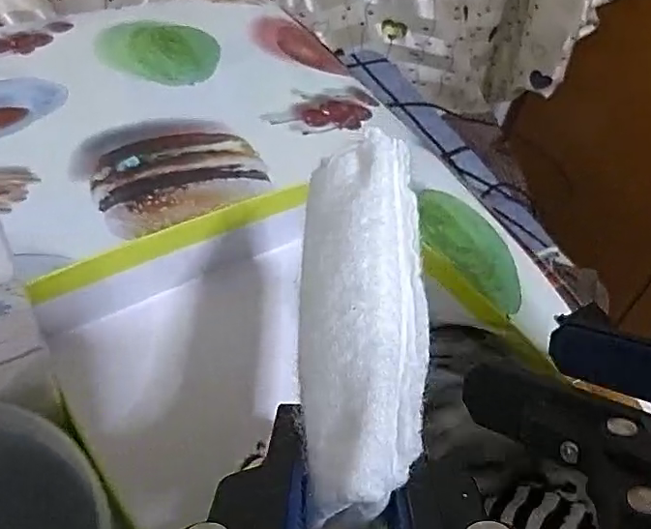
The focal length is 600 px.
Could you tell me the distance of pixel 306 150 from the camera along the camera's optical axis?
332 mm

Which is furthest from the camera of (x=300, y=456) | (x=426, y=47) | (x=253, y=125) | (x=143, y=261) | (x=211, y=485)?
(x=426, y=47)

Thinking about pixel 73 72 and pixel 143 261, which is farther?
pixel 73 72

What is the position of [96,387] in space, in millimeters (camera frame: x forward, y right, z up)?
(204, -84, -45)

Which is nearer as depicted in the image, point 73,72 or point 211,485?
point 211,485

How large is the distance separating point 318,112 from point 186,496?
25.0cm

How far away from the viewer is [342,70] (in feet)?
1.363

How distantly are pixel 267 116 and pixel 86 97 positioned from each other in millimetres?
113

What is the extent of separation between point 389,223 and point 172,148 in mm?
221

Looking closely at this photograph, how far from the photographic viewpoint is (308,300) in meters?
0.118

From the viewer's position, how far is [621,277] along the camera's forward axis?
95.1 cm

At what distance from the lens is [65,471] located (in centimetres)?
12.8

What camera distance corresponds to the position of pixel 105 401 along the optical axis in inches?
7.92

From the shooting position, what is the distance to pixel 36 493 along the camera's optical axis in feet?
0.422

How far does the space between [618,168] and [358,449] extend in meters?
0.954

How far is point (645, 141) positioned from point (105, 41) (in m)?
0.804

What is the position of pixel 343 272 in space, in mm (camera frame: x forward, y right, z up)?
(116, 4, -2)

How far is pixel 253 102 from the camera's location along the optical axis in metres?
0.356

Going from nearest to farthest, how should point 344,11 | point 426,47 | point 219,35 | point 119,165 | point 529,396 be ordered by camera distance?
point 529,396, point 119,165, point 219,35, point 344,11, point 426,47

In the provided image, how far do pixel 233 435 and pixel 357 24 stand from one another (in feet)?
2.152

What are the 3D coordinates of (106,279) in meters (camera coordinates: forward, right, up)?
(0.214, -0.082, -0.006)

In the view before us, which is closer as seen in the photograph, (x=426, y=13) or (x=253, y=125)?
(x=253, y=125)

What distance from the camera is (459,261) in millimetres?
294
